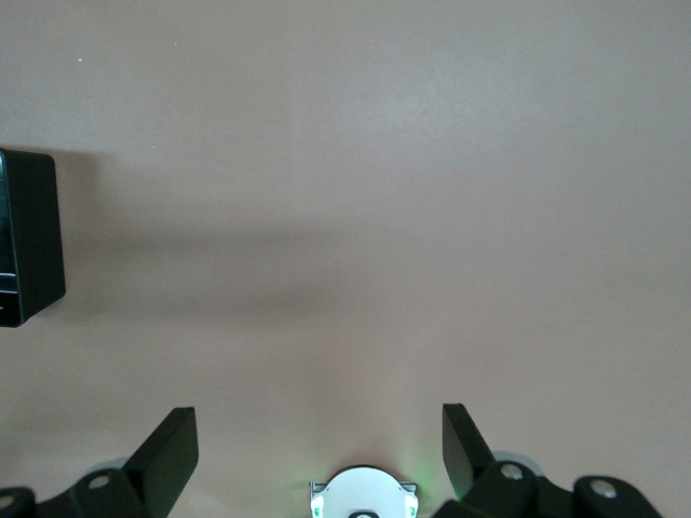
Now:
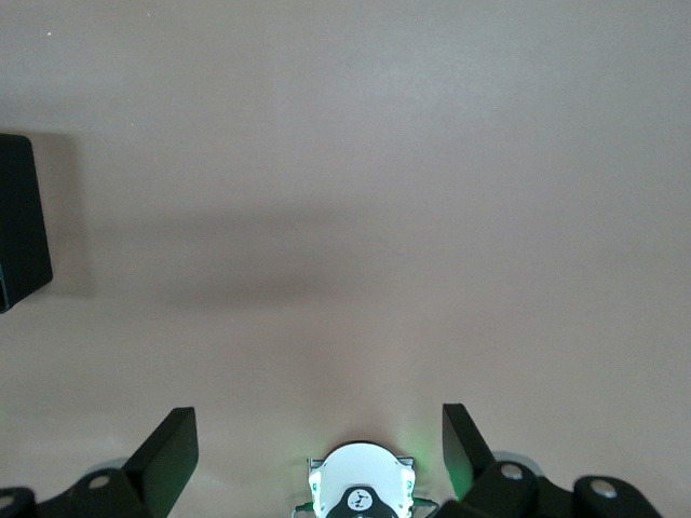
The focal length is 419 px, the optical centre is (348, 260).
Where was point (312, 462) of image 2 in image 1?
[314, 486]
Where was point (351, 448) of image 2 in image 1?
[354, 472]
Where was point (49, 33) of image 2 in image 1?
[79, 60]
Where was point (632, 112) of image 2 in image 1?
[635, 149]
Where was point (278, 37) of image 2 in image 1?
[297, 68]
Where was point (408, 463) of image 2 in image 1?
[411, 489]
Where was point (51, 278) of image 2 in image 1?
[64, 294]
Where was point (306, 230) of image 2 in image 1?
[317, 253]
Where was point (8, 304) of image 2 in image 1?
[22, 318]
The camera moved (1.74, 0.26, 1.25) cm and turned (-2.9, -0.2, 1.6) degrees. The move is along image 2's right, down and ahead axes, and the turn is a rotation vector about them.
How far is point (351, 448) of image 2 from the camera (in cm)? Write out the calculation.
In image 1: (354, 472)
Lens distortion: small
Corrected for the turn = (354, 472) rotated by (2.9, 0.2, -1.6) degrees = (361, 446)
Parallax in x = 361 - 351 = 10 px
Pixels from centre = 361 - 348 = 13 px
Depth = (focal length * move right - pixels from centre * move ahead) / parallax = (419 * 1.74 - 13 * 1.25) / 10 = (729.06 - 16.25) / 10 = 712.81 / 10 = 71.3 cm
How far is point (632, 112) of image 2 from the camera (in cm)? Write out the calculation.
In image 1: (635, 149)
Lens distortion: small
Corrected for the turn = (635, 149) rotated by (2.9, 0.2, -1.6) degrees = (638, 117)
Parallax in x = 638 - 632 = 6 px, too small to triangulate
Depth ~ 55.7 cm
